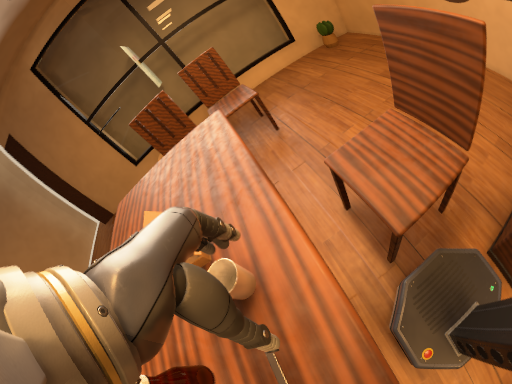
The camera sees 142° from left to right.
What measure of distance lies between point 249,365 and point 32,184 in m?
5.147

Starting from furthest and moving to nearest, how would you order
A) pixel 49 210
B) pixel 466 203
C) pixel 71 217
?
pixel 71 217 → pixel 49 210 → pixel 466 203

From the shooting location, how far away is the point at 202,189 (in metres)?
0.678

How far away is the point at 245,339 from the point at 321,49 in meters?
3.634

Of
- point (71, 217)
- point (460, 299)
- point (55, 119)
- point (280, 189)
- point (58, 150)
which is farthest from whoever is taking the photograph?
point (71, 217)

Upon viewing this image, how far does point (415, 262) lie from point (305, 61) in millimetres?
2969

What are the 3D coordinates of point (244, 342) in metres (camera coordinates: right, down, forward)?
(-0.008, 0.100, 0.112)

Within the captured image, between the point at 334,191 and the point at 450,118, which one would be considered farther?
the point at 334,191

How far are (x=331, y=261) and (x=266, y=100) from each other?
2.118 m

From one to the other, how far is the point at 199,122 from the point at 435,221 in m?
3.102

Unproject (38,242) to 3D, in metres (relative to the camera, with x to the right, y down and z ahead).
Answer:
(-3.914, 0.909, 2.130)

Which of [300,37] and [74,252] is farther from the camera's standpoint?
[74,252]

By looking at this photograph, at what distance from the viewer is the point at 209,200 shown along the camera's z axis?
2.050 ft

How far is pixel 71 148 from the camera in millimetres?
2310

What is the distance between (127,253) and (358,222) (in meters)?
1.216

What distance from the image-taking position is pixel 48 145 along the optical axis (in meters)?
2.064

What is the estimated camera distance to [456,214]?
75.2cm

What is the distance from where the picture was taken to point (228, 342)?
0.344m

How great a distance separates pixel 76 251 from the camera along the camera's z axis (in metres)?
2.890

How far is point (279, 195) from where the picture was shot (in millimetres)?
502

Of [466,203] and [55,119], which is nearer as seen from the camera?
[466,203]

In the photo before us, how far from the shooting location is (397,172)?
65.4cm

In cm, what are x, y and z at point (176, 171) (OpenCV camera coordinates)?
(-35.4, -9.1, 86.9)
